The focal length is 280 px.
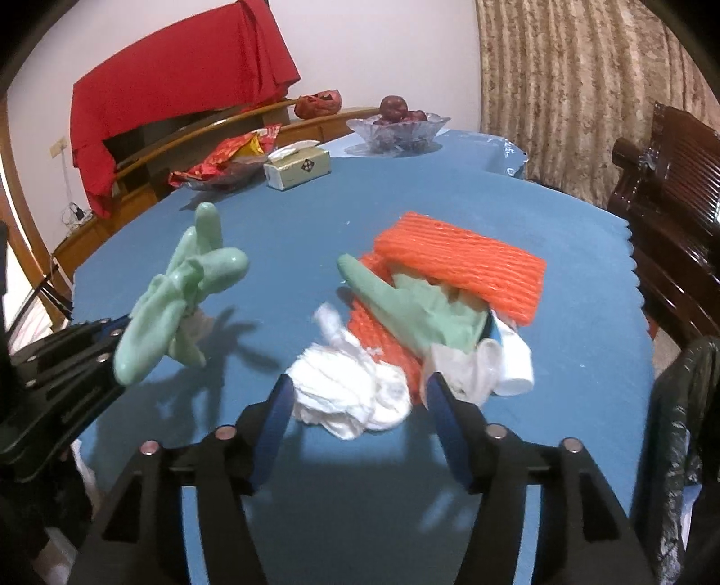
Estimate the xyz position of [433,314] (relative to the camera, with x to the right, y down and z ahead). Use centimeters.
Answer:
(4.6, 0.5, 17.1)

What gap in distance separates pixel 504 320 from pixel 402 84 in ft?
6.84

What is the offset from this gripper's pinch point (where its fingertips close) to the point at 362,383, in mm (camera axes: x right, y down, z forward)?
(0, 4, 12)

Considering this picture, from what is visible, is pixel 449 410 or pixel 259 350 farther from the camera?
pixel 259 350

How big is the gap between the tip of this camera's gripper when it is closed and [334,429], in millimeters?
45

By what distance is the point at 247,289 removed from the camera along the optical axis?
27.9 centimetres

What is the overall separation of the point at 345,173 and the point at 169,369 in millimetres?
478

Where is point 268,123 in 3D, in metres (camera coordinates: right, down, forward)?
(-0.448, -0.904, 1.090)

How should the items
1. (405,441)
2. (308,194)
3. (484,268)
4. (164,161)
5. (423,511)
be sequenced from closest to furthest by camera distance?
(423,511)
(405,441)
(484,268)
(308,194)
(164,161)

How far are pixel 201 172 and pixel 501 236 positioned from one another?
61.7 cm

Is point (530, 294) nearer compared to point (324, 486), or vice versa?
point (324, 486)

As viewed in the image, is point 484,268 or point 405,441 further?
point 484,268

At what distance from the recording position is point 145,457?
2.09 inches

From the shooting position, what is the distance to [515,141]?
174.4 cm

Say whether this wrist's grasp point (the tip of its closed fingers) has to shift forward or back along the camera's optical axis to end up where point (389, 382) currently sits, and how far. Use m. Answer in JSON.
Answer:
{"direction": "forward", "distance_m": 0.022}

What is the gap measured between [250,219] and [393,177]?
0.850ft

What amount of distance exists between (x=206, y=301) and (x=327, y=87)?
1.72m

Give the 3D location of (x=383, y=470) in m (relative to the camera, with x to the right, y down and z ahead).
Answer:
(0.013, 0.093, 0.138)

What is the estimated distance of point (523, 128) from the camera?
5.257 ft

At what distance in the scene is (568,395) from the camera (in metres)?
0.14

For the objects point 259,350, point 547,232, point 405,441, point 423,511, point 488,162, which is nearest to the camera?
point 423,511

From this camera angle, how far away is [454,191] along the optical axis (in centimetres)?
39.1

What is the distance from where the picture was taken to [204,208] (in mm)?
126

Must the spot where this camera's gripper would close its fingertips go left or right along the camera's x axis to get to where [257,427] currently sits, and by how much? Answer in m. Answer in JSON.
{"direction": "left", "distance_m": 0.033}

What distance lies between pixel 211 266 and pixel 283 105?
4.414 ft

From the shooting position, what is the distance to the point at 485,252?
19.0 centimetres

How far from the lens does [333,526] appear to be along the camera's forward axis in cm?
11.5
